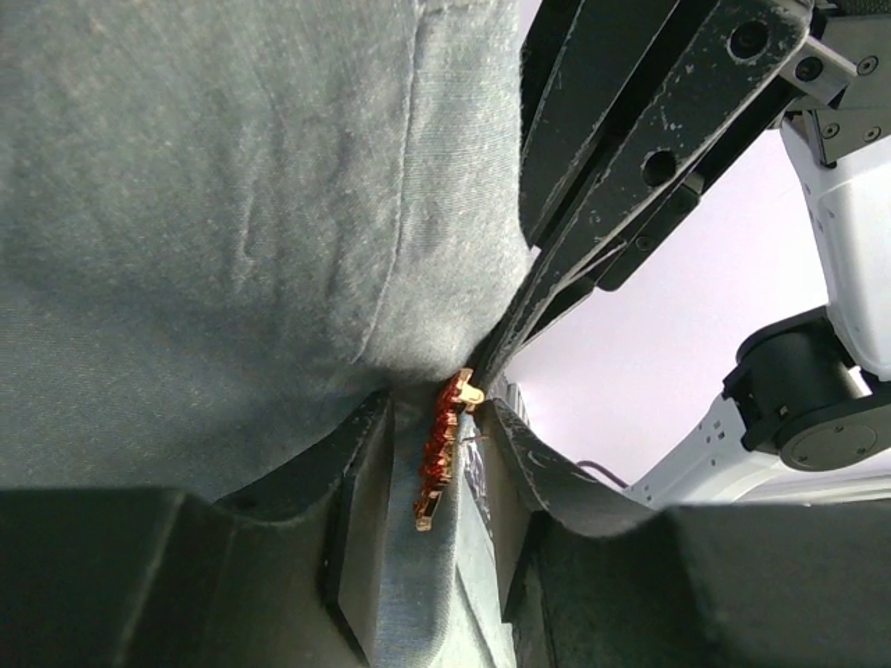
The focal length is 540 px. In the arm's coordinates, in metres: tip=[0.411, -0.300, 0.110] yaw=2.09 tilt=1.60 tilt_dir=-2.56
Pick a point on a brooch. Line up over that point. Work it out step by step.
Brooch: at (440, 443)
Going straight down, the gripper lands at: (424, 413)
Offset right in the image ≈ -0.004 m
Offset up in the image ≈ -0.014 m
Image right, in the arm's axes = (cos(yaw), sin(yaw)) = (cos(2.09), sin(2.09)) = (-0.496, 0.868)
Image up, in the arm's axes = (-sin(yaw), cos(yaw)) = (-0.868, -0.496)
Move = offset right * image right + offset up * image up = -0.004 * (-0.496, 0.868) + (-0.014) * (-0.868, -0.496) = (0.014, 0.003) m
New position = tip + move = (0.411, -0.300) + (0.014, 0.003) = (0.425, -0.297) m
Length of the move = sqrt(0.014^2 + 0.003^2) = 0.014 m
Already lined up (within 0.02 m)? 0.014 < 0.02, so yes
